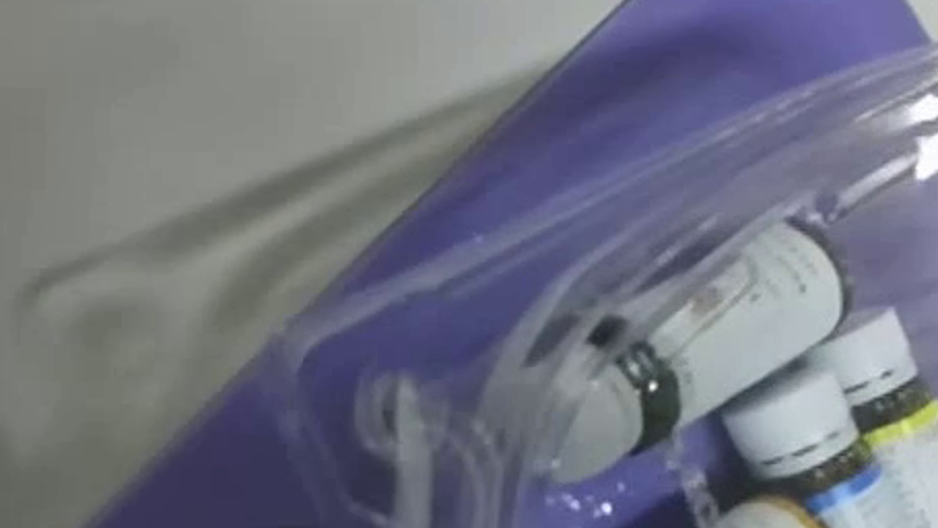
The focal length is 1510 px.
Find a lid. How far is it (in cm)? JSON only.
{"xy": [786, 419], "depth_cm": 26.4}
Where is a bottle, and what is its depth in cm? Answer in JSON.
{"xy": [906, 430], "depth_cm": 27.9}
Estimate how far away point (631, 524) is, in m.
0.257
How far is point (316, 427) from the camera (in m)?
0.237
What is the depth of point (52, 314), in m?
0.214
